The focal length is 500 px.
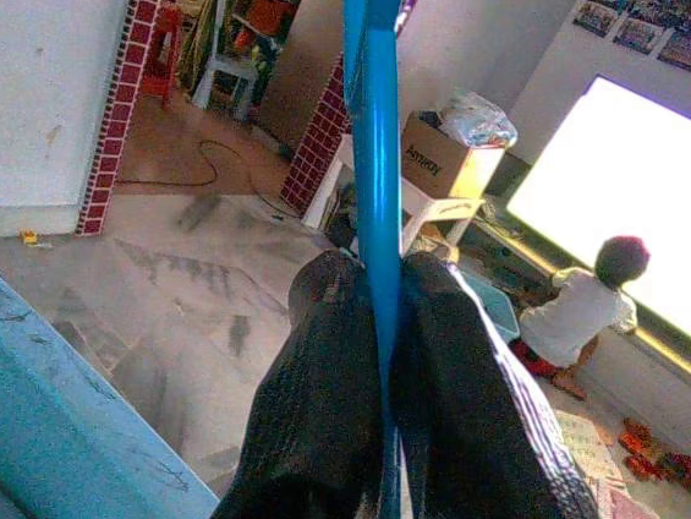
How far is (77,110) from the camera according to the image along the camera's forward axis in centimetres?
115.7

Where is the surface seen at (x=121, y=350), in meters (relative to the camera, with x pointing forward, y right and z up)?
(1.094, -0.499, -0.203)

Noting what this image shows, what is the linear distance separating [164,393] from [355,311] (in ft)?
3.57

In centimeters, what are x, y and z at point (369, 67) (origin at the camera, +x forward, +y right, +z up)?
(8.3, 0.4, 3.3)

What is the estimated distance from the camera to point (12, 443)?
10.25 inches

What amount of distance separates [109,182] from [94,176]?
1.76 inches

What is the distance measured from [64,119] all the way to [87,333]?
511mm

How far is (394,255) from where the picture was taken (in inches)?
3.27

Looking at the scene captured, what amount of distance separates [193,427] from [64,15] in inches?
35.49

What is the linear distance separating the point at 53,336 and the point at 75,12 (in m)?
1.02

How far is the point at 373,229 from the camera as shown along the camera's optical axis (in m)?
0.08

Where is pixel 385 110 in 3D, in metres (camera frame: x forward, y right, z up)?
(0.085, 0.007, 0.026)

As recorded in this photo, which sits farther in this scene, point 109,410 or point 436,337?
point 109,410

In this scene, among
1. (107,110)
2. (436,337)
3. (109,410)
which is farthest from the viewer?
(107,110)

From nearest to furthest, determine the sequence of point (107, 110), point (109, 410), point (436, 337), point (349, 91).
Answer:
1. point (436, 337)
2. point (349, 91)
3. point (109, 410)
4. point (107, 110)

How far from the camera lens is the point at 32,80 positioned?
1.04 meters

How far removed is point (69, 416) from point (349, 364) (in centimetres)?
23.1

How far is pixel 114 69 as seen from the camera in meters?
1.13

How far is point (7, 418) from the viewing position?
26.0cm

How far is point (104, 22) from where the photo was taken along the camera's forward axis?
1.06 meters

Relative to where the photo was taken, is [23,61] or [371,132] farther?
[23,61]

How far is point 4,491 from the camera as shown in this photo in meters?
0.26
